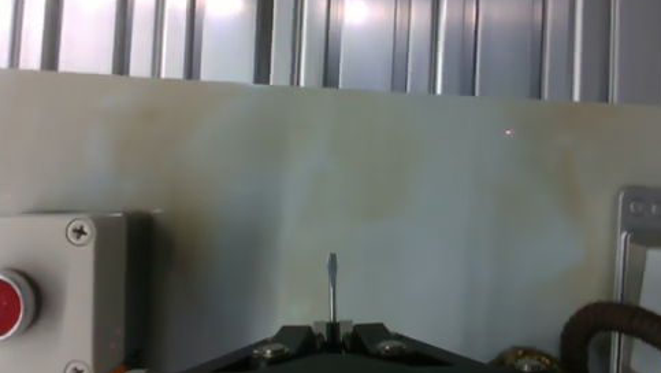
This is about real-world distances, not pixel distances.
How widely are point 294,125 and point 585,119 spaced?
0.540 ft

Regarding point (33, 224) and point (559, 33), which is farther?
point (559, 33)

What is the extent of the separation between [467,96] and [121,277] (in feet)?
0.677

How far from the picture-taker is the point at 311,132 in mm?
348

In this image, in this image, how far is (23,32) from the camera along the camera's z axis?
1.149 ft

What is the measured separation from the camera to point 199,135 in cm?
34.8

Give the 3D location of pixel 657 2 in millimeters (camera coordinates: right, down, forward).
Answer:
(190, -107, 352)

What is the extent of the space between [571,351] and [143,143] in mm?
258

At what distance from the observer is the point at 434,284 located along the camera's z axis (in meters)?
0.347

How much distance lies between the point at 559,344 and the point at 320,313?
133 millimetres

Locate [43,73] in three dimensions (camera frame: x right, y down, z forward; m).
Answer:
(-0.160, -0.063, 0.348)

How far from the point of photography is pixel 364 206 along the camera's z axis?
13.67 inches

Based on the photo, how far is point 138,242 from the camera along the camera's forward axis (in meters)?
0.334

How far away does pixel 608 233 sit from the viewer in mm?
347

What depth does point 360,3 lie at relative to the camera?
35.2 centimetres

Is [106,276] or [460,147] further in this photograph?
[460,147]

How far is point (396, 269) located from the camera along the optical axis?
13.65 inches

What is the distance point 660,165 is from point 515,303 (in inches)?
4.47

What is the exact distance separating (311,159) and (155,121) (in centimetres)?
9.0

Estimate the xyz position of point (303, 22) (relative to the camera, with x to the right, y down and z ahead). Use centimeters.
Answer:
(-1.6, -9.4, 35.2)

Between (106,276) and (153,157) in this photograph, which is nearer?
(106,276)
